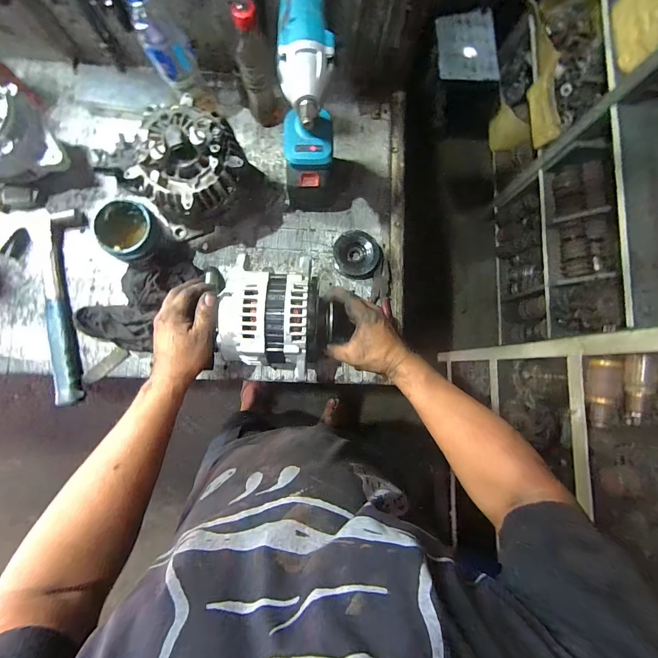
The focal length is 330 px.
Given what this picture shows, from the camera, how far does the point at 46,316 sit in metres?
0.571

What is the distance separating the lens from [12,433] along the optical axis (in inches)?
56.49

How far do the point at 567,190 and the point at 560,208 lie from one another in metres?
0.057

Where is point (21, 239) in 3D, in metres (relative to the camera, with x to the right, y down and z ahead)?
(-0.536, -0.156, 0.581)

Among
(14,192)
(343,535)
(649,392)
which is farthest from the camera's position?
(649,392)

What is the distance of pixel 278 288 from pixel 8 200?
0.530 m

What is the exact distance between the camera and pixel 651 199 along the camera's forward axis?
37.01 inches

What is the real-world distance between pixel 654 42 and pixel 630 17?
5.45 inches

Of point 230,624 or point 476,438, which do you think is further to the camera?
point 476,438

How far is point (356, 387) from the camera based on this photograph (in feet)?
4.838

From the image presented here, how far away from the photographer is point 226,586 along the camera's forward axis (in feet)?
0.803

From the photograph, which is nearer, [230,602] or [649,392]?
[230,602]

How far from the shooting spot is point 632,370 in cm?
65.5

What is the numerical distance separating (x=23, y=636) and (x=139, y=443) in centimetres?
17.5

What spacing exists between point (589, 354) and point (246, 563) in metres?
0.775

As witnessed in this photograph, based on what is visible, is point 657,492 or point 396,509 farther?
point 657,492

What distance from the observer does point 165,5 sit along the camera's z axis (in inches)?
19.56

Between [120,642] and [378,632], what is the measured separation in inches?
6.47

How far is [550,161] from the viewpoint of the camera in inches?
45.90

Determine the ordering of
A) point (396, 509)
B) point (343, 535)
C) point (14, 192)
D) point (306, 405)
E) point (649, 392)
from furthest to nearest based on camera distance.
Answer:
point (306, 405) > point (649, 392) > point (14, 192) > point (396, 509) > point (343, 535)

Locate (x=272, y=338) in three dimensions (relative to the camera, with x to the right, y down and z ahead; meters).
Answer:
(-0.077, 0.013, 0.460)

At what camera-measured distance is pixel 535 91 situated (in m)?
1.174

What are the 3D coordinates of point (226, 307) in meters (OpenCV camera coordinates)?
(-0.140, -0.029, 0.457)
